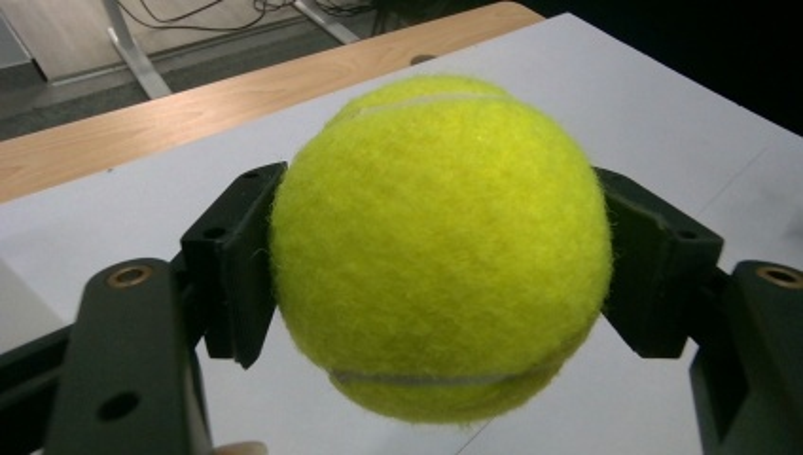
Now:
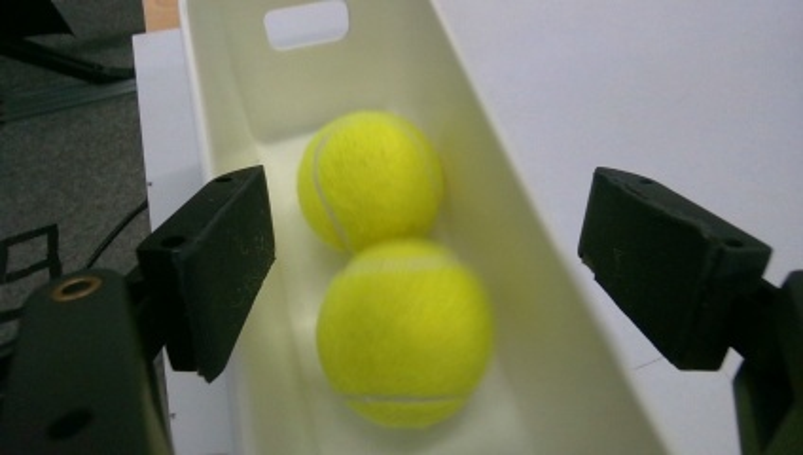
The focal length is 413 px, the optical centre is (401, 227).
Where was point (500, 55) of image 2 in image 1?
hidden
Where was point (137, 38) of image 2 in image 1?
out of view
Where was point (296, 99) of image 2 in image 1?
out of view
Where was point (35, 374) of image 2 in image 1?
on the gripper
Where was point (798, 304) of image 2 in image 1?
on the gripper
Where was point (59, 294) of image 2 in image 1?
on the gripper
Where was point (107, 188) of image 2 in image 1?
out of view
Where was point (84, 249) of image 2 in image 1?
out of view
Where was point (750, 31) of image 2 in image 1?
hidden
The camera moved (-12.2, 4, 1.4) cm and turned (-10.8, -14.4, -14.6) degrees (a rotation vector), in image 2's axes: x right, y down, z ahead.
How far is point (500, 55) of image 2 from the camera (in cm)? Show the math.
In image 1: hidden, so can't triangulate
Depth by eye ~ 28.9 cm
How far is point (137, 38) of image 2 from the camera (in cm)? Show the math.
In image 1: out of view, so can't triangulate
Depth by eye ~ 28.4 cm
